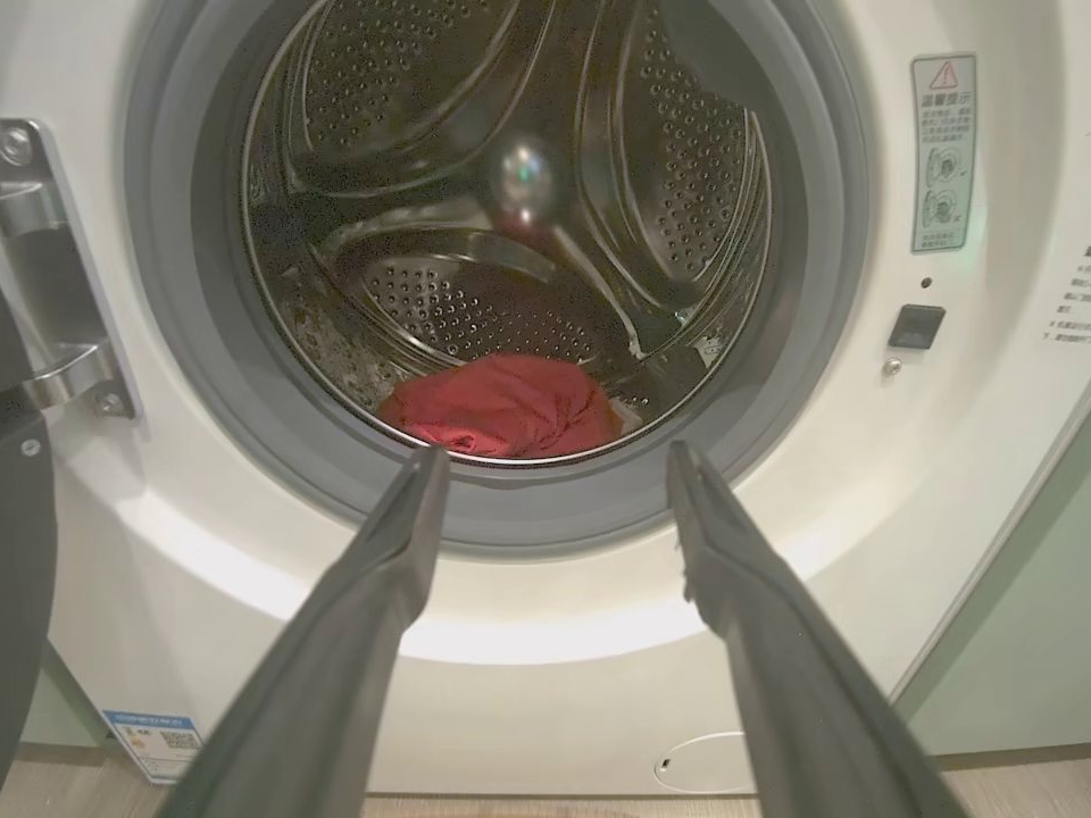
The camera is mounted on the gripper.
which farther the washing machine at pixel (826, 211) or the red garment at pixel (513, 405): The red garment
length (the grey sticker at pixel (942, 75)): 3.2 inches
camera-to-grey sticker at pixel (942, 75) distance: 8.4 inches
